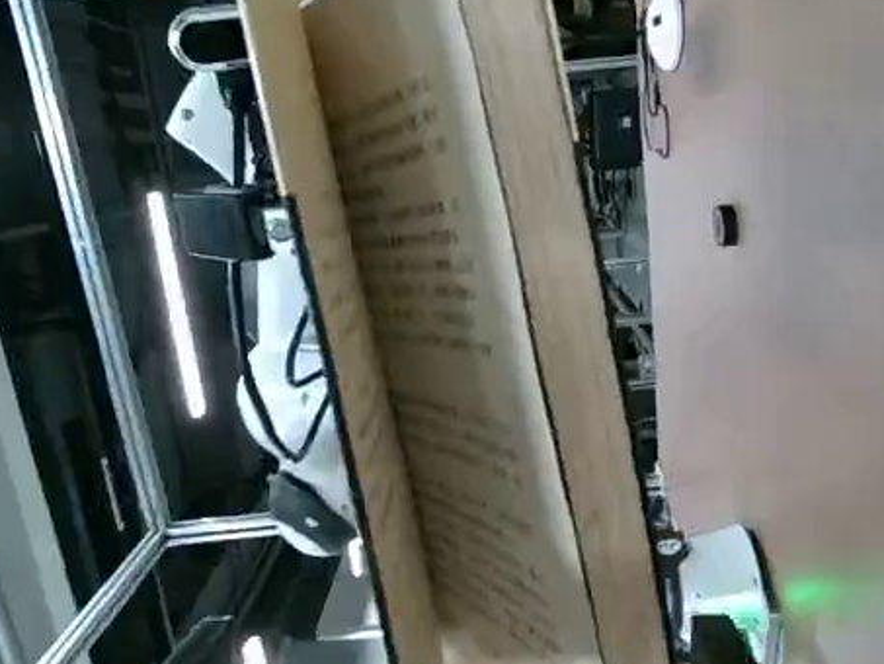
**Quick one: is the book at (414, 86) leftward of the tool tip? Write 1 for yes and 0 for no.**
1

